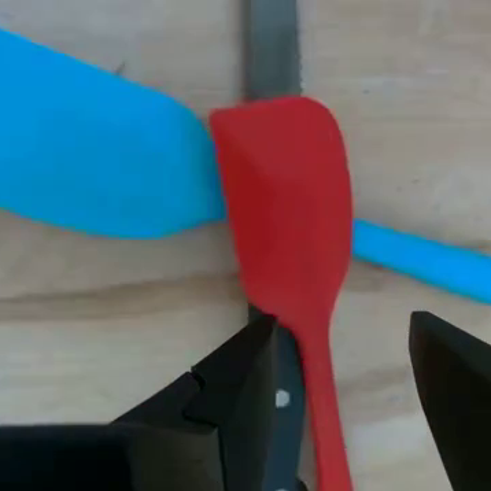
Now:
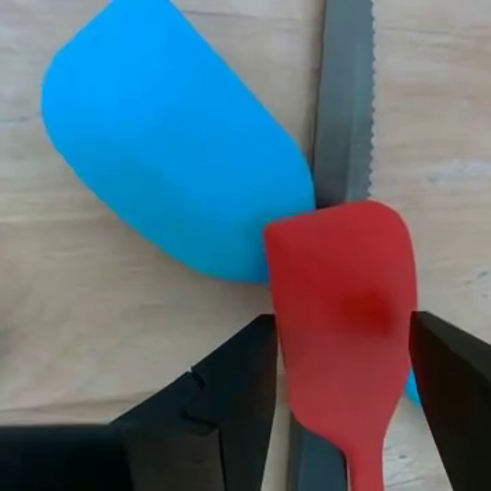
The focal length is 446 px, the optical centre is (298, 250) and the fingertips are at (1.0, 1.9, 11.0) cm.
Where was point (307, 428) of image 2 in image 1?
[261, 311]
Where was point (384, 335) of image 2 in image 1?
[325, 222]
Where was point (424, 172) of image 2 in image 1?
[357, 85]
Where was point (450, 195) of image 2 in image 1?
[382, 107]
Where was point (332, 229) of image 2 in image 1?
[271, 121]
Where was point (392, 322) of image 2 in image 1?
[332, 212]
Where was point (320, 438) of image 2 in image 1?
[273, 322]
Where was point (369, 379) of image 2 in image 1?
[313, 262]
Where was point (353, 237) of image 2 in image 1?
[289, 127]
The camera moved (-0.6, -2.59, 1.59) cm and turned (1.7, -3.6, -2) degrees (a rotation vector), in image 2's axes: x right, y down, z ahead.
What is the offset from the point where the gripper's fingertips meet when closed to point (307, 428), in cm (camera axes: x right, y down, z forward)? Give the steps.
Same point in image 1: (261, 311)
Lens distortion: small
Corrected for the turn = (261, 311) rotated by (-1.7, 3.6, 2) degrees = (287, 323)
Shift in y = 323 - 428 = -105 px
Pixels from centre = 323 - 250 = 73 px
Depth = (focal length × move down - pixels from centre × move ahead) / shift = (446 × (-2.59) - 73 × 1.59) / (-105) = (-1155.14 - 116.07) / (-105) = -1271.21 / (-105) = 12.1 cm
Right of the camera = (x - centre x) × depth / focal length = (307 - 298) × 12.1 / 446 = 0.2 cm
Down from the camera = (y - centre y) × depth / focal length = (428 - 250) × 12.1 / 446 = 4.8 cm
From the fingertips = (right, down, depth) - fingertips = (0.2, 4.8, 12.1) - (1.0, 1.9, 11.0) = (-0.8, 2.9, 1.1) cm
If I closed now, would that point be between the fingertips? no
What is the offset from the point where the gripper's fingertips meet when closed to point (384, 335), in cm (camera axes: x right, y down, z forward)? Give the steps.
Same point in image 1: (325, 222)
Lens distortion: small
Corrected for the turn = (325, 222) rotated by (-1.7, 3.6, 2) degrees = (354, 237)
Shift in y = 237 - 335 = -98 px
Pixels from centre = 237 - 250 = -13 px
Depth = (focal length × move down - pixels from centre × move ahead) / shift = (446 × (-2.59) - (-13) × 1.59) / (-98) = (-1155.14 - (-20.67)) / (-98) = -1134.47 / (-98) = 11.6 cm
Right of the camera = (x - centre x) × depth / focal length = (384 - 298) × 11.6 / 446 = 2.2 cm
Down from the camera = (y - centre y) × depth / focal length = (335 - 250) × 11.6 / 446 = 2.2 cm
From the fingertips = (right, down, depth) - fingertips = (2.2, 2.2, 11.6) - (1.0, 1.9, 11.0) = (1.2, 0.3, 0.6) cm
If I closed now, would that point be between the fingertips? maybe
